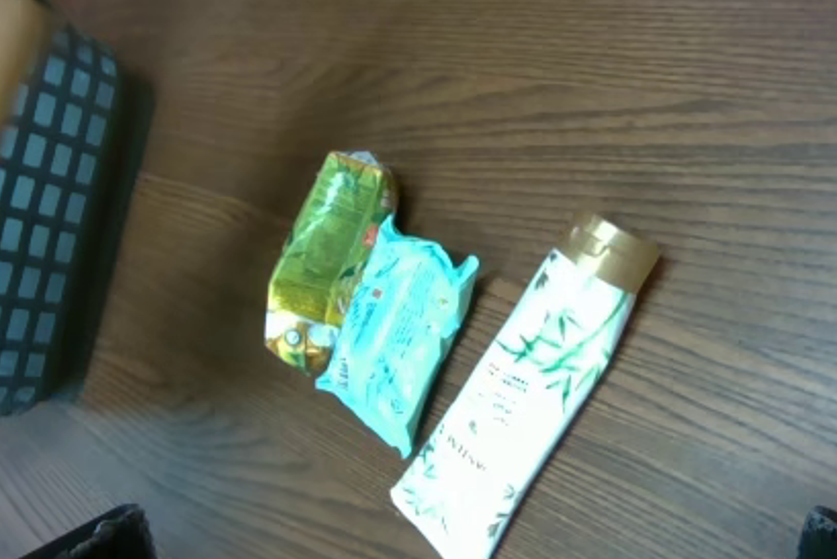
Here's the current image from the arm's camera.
Given the gold cap and the teal packet, return the one farther from the camera. Return JSON.
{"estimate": "teal packet"}
How wide is the white tube where the fingers would close on it in centimetres? Round it. Return JSON.
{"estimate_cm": 6}
At what distance from the camera does the white tube appear in centimetres? Round it. Return JSON.
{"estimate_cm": 36}
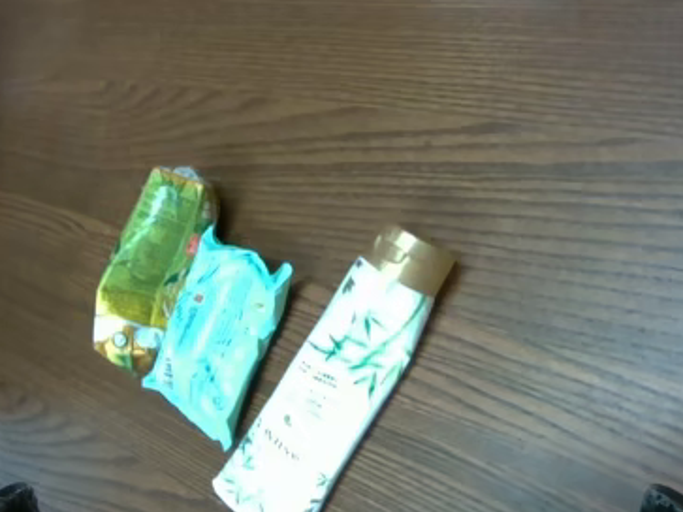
Given the gold cap and the teal packet, return the one farther from the camera. Return JSON.
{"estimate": "teal packet"}
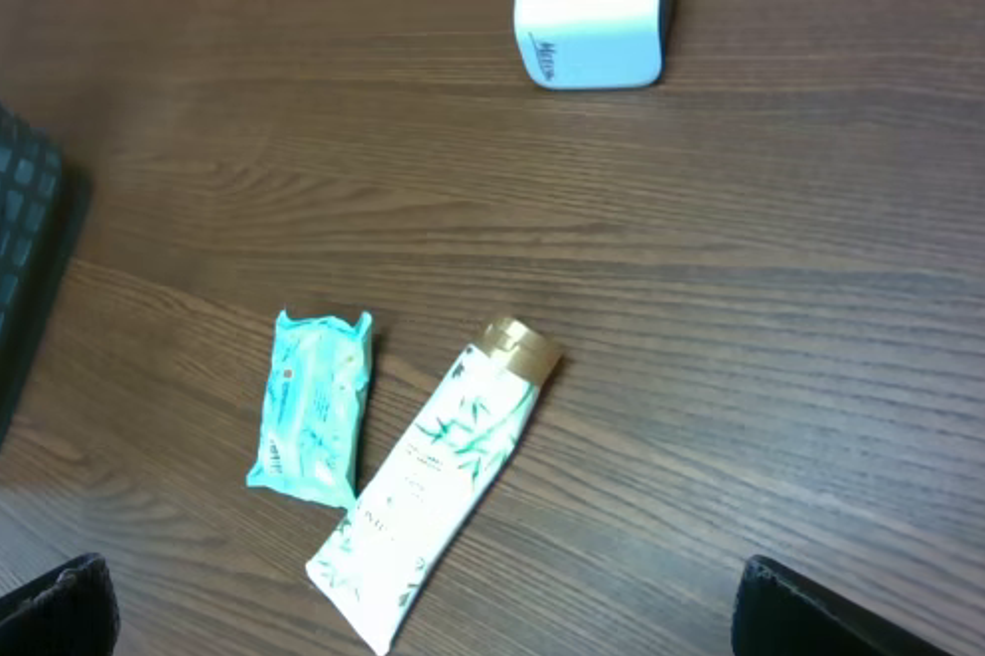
Given the teal packet and the gold cap, return the one farther from the camera. Return JSON.
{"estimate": "teal packet"}
